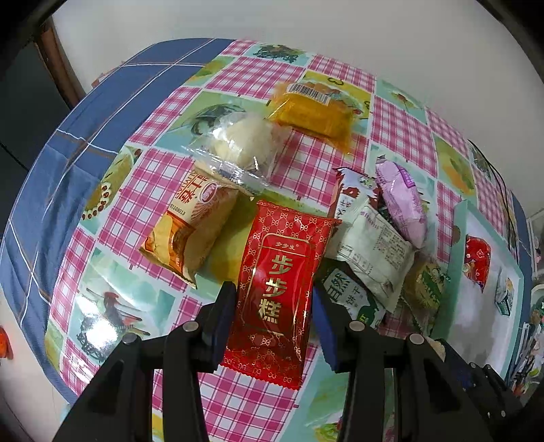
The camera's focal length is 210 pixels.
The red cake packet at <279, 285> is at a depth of 4.5 in.
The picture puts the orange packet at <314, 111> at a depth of 7.5 in.
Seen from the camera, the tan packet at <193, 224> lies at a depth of 5.7 in.
